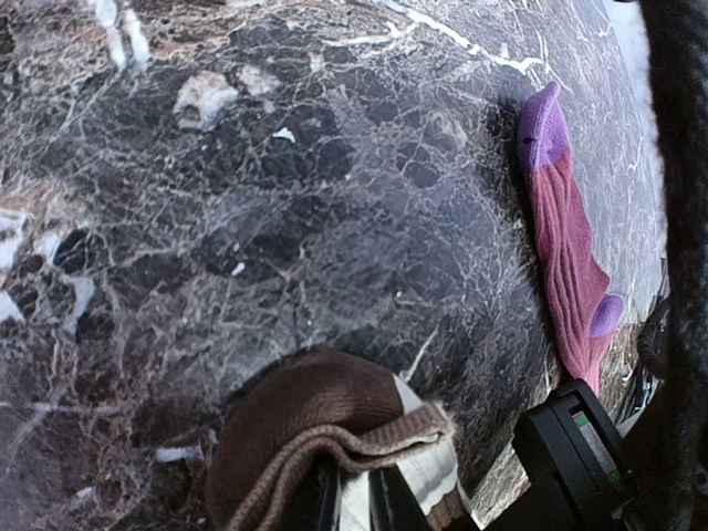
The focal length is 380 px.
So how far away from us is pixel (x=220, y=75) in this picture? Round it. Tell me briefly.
The depth at pixel (x=220, y=75) is 0.08 metres.
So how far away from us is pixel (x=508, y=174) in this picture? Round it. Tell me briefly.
The depth at pixel (x=508, y=174) is 0.15 metres.
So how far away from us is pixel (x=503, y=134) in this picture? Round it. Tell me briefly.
The depth at pixel (x=503, y=134) is 0.15 metres.
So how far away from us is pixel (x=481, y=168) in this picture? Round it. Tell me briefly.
The depth at pixel (x=481, y=168) is 0.14 metres.
